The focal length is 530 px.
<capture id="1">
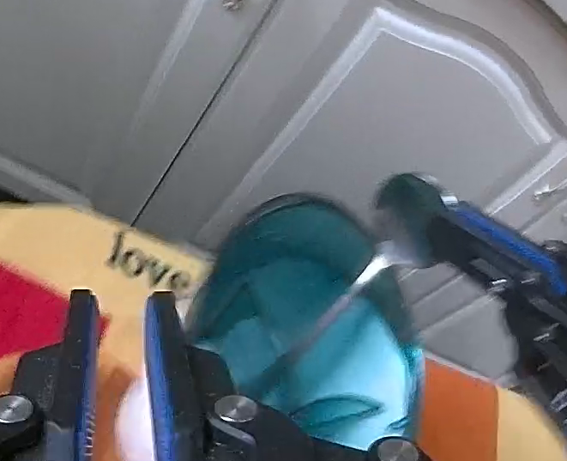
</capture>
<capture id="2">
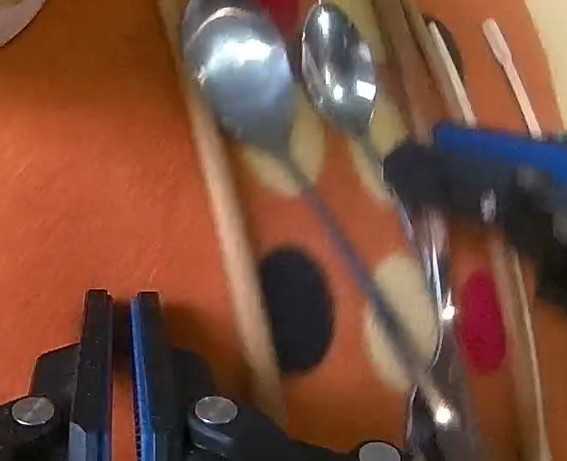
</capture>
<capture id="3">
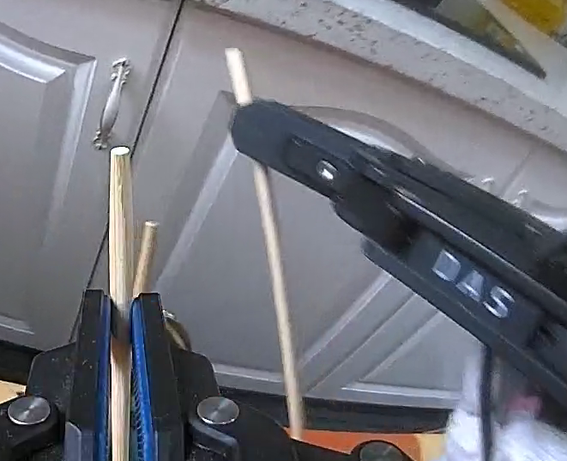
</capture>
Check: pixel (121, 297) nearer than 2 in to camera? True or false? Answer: False
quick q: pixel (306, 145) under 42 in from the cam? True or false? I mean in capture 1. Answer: True
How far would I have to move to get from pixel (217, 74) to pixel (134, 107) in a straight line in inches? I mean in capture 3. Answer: roughly 3.5 in
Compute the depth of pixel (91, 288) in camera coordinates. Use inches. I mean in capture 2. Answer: That's 4.8 in.
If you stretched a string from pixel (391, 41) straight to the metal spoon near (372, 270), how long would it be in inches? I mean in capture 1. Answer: Close to 13.4 in.
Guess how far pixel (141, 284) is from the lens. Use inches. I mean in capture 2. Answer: That's 5.0 in.
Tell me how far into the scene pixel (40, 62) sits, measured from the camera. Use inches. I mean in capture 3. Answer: I'd say 17.1 in.
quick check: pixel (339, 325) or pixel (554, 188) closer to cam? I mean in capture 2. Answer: Pretty sure it's pixel (554, 188).
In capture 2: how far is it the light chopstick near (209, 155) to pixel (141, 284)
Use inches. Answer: I get 1.6 in.
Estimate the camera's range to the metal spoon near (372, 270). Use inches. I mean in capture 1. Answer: The depth is 9.0 in.
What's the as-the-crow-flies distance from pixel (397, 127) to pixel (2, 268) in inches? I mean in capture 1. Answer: Estimated: 17.5 in.
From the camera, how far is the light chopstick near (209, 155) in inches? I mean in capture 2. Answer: About 5.7 in.
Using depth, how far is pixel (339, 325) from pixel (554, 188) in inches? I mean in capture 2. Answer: 2.8 in
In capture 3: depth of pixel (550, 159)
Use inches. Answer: That's 24.0 in.
